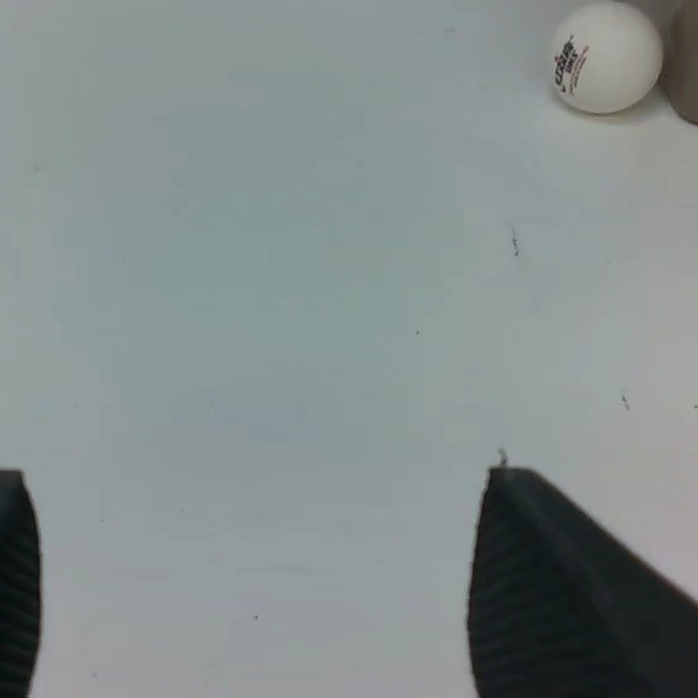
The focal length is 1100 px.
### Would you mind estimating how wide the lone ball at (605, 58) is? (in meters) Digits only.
0.038

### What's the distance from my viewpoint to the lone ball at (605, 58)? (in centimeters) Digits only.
39.0

